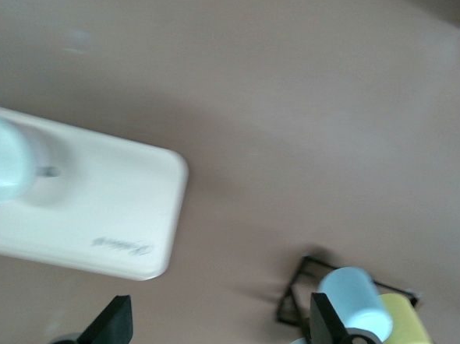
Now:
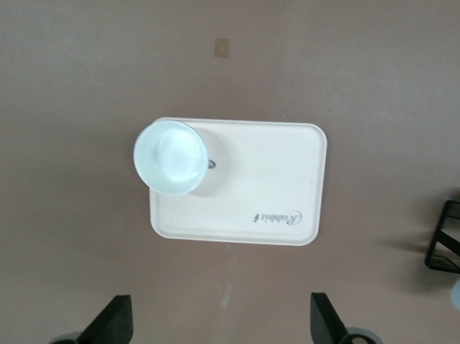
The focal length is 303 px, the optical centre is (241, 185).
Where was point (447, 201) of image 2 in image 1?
[304, 257]
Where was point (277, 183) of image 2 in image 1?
[126, 207]
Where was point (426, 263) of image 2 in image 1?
[275, 314]
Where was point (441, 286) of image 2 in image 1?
[287, 338]
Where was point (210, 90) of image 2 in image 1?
[58, 86]
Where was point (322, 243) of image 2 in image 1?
[170, 281]
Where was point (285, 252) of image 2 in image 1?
[128, 284]
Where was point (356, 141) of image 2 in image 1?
[220, 178]
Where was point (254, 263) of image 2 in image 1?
[91, 291]
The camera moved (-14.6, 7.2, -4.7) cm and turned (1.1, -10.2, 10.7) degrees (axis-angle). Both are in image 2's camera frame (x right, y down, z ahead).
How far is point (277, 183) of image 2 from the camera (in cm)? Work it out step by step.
Match in image 1: (126, 207)
Lens distortion: small
Corrected for the turn = (126, 207) rotated by (-1.1, 10.2, -10.7) degrees = (190, 227)
Disparity in x = 190 − 277 = -87 px
Pixels from centre = 190 − 241 = -51 px
Depth = (focal length × move right − pixels from centre × move ahead) / disparity = (303 × (-14.6) − (-51) × (-4.7)) / (-87) = (-4423.8 − 239.7) / (-87) = -4663.5 / (-87) = 53.6 cm
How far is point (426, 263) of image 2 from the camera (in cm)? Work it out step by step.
Match in image 1: (275, 314)
Lens distortion: small
Corrected for the turn = (275, 314) rotated by (-1.1, 10.2, -10.7) degrees = (357, 313)
Disparity in x = 357 − 426 = -69 px
Pixels from centre = 357 − 241 = 116 px
Depth = (focal length × move right − pixels from centre × move ahead) / disparity = (303 × (-14.6) − 116 × (-4.7)) / (-69) = (-4423.8 − (-545.2)) / (-69) = -3878.6 / (-69) = 56.2 cm
